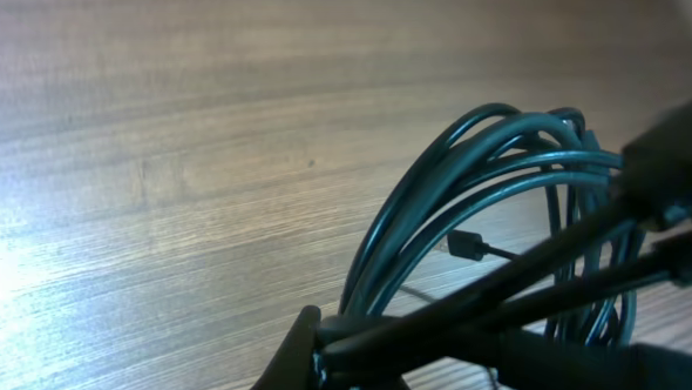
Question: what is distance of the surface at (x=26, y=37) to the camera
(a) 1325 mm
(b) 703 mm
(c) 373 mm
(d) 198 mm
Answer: c

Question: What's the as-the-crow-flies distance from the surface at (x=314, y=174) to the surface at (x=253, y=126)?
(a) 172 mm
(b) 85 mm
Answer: b

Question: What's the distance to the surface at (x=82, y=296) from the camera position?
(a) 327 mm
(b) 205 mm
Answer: a

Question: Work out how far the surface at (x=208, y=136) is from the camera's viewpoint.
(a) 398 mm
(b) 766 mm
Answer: a

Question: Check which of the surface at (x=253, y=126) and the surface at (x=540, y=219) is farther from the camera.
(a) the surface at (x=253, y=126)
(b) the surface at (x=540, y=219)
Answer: b

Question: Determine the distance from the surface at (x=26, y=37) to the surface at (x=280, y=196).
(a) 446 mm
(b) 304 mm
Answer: b

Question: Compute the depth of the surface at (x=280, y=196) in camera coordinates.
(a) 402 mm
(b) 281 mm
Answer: a

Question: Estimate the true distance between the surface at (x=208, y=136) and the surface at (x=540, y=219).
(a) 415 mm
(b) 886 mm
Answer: a

